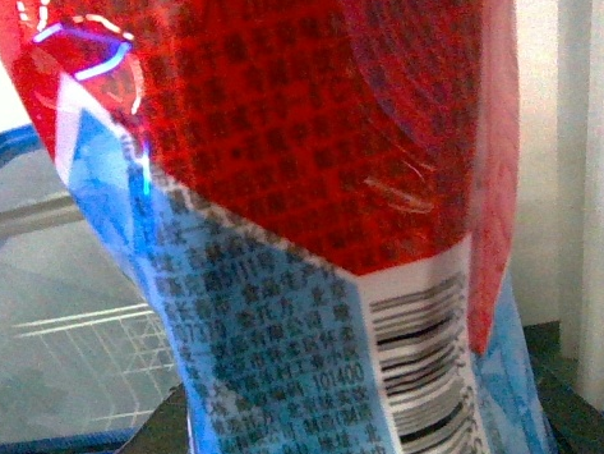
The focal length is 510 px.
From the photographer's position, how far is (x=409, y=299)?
60 mm

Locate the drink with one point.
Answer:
[294,161]

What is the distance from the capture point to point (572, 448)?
2.66 inches

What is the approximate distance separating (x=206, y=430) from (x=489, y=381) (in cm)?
3.7

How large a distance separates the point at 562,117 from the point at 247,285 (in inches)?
31.27

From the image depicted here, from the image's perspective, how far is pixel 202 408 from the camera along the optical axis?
0.064 meters

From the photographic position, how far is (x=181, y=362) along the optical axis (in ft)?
0.209

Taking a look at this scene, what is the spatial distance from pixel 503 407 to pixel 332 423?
0.023 metres

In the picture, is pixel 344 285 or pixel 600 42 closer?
pixel 344 285

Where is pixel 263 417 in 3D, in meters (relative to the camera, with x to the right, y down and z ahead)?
(-0.005, 0.023, 0.063)

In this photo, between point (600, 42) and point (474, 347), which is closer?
point (474, 347)

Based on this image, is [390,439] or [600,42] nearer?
[390,439]

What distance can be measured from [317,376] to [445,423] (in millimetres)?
17

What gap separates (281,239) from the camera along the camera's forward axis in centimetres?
5.9

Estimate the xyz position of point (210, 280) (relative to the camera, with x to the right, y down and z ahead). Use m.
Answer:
(-0.011, 0.006, 0.061)

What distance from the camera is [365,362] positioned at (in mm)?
61

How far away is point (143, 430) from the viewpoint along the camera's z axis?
0.072m

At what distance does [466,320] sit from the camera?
6.4cm
